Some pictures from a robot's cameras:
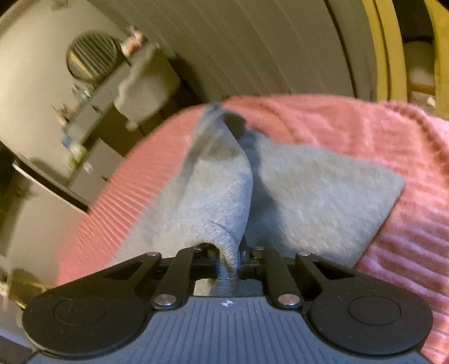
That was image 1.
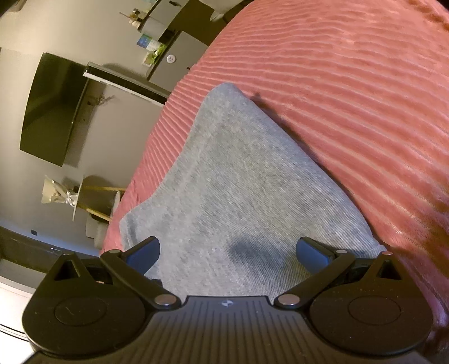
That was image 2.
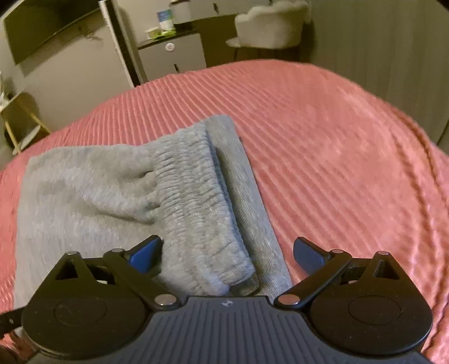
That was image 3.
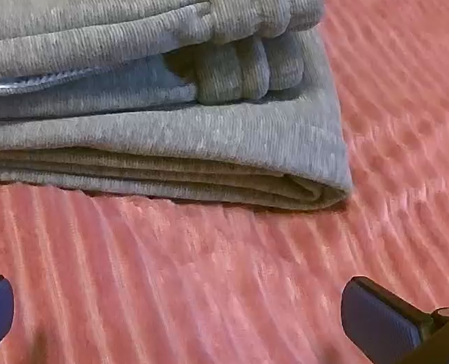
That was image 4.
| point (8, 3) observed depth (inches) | 8.6 |
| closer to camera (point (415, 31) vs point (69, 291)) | point (69, 291) |
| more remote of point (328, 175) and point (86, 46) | point (328, 175) |
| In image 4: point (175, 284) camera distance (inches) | 7.8 |
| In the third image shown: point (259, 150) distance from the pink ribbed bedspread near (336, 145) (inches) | 4.0 |
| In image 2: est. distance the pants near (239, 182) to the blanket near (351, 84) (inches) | 5.2 |
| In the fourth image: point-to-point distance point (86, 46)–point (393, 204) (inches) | 6.2 |
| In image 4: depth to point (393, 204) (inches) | 9.5 |
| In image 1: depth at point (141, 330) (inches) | 1.7 |
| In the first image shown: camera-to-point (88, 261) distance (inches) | 14.5 |
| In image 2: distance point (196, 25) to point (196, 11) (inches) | 4.0 |
